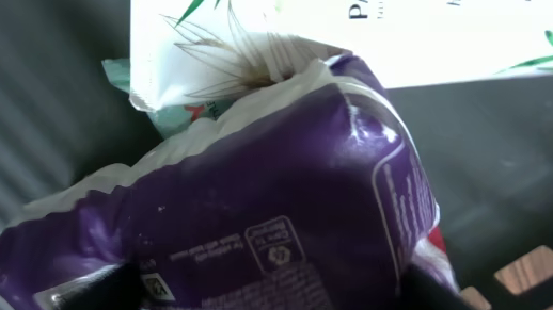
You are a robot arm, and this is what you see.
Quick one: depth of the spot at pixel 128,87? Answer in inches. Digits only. 4.7
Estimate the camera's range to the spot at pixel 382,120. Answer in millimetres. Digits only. 76
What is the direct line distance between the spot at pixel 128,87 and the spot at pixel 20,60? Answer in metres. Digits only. 0.043
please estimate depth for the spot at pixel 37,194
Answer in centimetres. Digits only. 13.7
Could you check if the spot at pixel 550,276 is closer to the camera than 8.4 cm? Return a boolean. false
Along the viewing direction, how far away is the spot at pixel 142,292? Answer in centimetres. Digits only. 8.6
